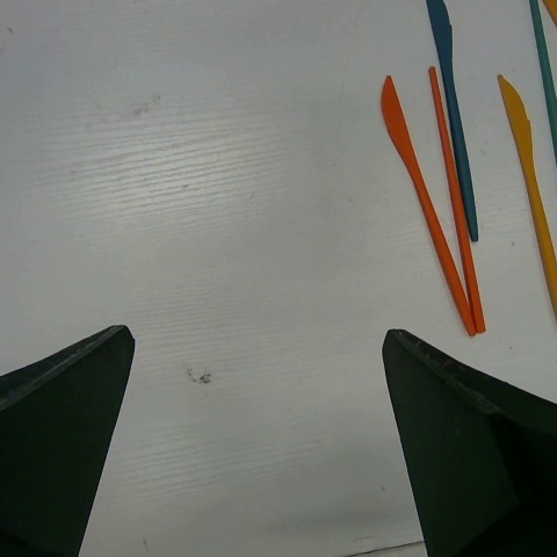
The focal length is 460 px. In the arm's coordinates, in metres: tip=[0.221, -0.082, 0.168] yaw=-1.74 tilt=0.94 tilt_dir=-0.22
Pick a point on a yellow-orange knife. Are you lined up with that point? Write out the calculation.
Yellow-orange knife: pixel (514, 105)
Spot straight below the gripper: (249, 322)
Offset right in the image ≈ 0.183 m
Offset up in the image ≈ 0.153 m
Image right, in the arm's axes = (cos(yaw), sin(yaw)) = (cos(-1.74), sin(-1.74)) = (-0.168, -0.986)
Image up, in the arm's axes = (-sin(yaw), cos(yaw)) = (0.986, -0.168)
Move = offset right × image right + offset up × image up = 0.183 × (-0.168, -0.986) + 0.153 × (0.986, -0.168) = (0.120, -0.206) m
New position = tip + move = (0.221, -0.082) + (0.120, -0.206) = (0.341, -0.288) m
Distance to move = √(0.120² + (-0.206)²) = 0.238 m
Lined up (within 0.02 m)? 0.238 ≥ 0.02, so no
